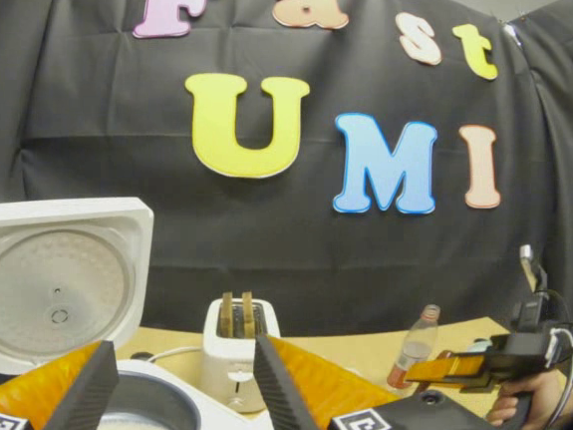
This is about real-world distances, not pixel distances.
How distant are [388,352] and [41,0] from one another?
164.5cm

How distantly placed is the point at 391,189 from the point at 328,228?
9.40 inches

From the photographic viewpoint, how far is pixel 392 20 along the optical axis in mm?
888

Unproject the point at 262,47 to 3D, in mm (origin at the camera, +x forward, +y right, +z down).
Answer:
(838, -34, -566)

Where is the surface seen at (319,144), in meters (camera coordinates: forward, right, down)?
(0.887, 0.101, -0.223)

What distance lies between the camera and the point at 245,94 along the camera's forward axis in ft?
2.77

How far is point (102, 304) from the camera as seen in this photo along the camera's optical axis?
13.94 inches

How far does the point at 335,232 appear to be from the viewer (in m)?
0.92

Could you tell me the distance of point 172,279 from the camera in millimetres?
841

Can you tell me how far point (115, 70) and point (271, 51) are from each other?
476 millimetres

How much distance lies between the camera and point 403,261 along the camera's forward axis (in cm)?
96.3

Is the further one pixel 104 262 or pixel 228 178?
pixel 228 178

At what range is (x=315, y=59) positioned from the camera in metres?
0.87

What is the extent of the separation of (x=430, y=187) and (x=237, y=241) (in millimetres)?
644

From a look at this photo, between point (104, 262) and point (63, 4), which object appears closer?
point (104, 262)

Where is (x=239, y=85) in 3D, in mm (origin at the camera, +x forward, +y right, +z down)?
(822, -111, -412)

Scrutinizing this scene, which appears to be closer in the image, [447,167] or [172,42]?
[172,42]

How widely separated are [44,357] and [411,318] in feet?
3.44

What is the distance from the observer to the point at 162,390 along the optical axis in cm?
36.4

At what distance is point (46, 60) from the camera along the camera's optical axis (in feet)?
2.19

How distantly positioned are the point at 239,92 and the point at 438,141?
66.3cm
